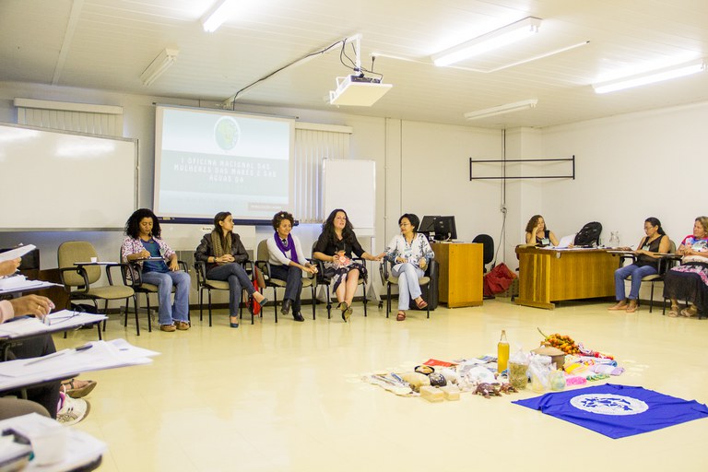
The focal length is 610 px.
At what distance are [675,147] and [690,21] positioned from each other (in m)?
3.51

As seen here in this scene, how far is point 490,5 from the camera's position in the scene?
4.29 meters

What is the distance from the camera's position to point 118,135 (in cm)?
686

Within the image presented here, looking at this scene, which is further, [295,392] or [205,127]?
[205,127]

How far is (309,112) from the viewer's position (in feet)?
26.7

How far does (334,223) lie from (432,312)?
62.4 inches

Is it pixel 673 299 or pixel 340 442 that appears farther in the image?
pixel 673 299

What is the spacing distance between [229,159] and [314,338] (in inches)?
111

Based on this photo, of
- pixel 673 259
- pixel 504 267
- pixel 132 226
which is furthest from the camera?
pixel 504 267

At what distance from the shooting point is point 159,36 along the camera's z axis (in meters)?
5.03

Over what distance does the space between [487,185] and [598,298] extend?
7.64 feet

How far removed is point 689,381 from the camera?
4047mm

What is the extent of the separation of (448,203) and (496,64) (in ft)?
11.7

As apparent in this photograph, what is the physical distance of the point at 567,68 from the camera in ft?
19.6

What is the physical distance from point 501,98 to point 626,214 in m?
2.58

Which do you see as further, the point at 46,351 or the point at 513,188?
the point at 513,188

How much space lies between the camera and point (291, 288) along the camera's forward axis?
6.60 metres

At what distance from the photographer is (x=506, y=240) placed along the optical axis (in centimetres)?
955

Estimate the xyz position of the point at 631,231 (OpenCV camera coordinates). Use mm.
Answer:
(3767, -56, 8281)

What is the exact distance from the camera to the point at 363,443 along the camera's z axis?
9.46ft

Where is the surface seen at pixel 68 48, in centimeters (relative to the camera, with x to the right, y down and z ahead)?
(-250, -164, 534)

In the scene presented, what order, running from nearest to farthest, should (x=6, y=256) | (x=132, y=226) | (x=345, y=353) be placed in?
(x=6, y=256), (x=345, y=353), (x=132, y=226)

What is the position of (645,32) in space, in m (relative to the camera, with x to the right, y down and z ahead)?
(2.36, -1.64, 4.93)
